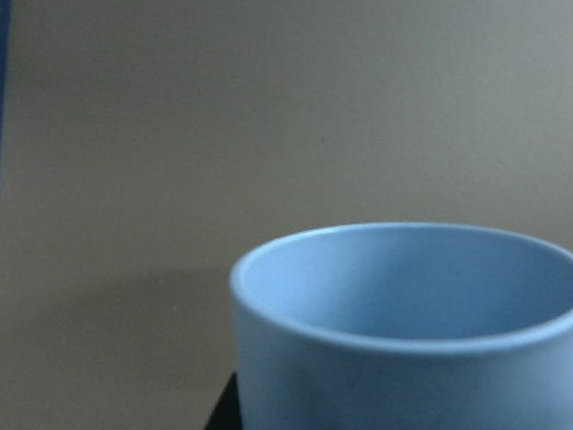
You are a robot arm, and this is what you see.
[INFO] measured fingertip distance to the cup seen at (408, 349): 6 centimeters.
